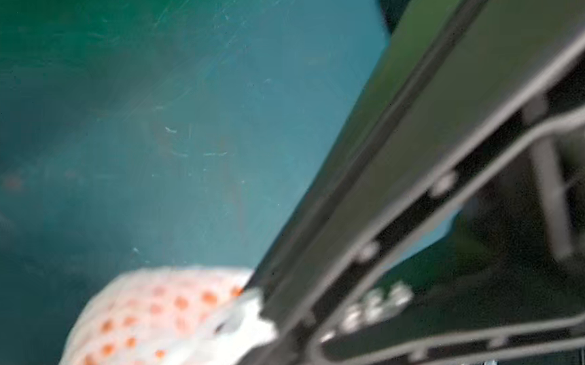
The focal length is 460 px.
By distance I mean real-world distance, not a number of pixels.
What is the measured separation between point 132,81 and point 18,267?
0.09 m

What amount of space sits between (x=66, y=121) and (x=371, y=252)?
0.498ft

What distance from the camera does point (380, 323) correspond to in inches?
3.39

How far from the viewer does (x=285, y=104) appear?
0.911ft

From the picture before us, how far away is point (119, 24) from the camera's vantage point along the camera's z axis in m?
0.21

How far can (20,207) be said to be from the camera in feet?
0.54

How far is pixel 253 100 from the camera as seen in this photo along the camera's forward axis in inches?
10.23

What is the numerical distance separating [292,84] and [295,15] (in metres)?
0.05

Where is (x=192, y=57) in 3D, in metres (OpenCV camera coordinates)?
(-0.051, -0.059, 0.237)

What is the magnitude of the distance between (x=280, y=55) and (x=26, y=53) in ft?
0.47

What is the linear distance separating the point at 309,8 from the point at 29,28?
186mm

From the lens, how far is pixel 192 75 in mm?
234

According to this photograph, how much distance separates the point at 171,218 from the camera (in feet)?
0.68

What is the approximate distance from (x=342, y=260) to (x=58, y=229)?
0.14 m

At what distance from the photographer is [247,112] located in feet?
0.83

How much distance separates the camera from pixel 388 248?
76mm

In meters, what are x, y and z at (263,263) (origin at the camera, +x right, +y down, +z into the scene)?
(-0.005, 0.014, 0.084)

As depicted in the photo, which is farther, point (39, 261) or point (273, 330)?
point (39, 261)

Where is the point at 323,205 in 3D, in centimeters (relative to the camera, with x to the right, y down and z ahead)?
(0.5, 0.4, 7.8)
